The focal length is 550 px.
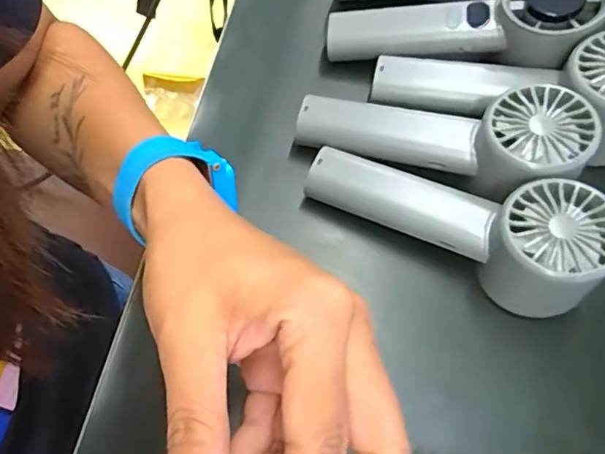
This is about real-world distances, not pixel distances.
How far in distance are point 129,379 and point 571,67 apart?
1.064 feet

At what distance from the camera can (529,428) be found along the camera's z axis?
1.022 feet

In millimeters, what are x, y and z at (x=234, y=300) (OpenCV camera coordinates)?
(-22, 23, 170)

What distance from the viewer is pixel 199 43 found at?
0.861 meters

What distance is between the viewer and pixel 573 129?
1.012 ft

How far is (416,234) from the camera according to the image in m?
0.326

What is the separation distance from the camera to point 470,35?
36.2 centimetres

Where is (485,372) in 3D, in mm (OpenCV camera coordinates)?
(97, 80, 322)

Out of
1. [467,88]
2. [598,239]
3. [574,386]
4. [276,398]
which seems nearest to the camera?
[276,398]

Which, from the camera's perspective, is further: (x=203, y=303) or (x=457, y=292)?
(x=457, y=292)

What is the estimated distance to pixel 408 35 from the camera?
0.371m

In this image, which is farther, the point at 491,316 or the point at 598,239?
the point at 491,316

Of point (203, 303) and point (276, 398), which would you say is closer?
point (203, 303)

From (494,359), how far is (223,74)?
0.806 ft

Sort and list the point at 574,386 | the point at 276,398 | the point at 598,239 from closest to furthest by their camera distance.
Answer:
the point at 276,398 < the point at 598,239 < the point at 574,386

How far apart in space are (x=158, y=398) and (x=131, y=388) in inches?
0.74

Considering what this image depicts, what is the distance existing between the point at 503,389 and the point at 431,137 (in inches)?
5.72

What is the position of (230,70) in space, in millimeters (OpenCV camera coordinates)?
(-51, -108, 380)

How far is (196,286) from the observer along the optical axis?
0.172 metres

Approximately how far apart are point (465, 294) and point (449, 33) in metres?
0.162

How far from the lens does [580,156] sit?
30.2 cm

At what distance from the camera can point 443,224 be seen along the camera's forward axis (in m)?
0.318
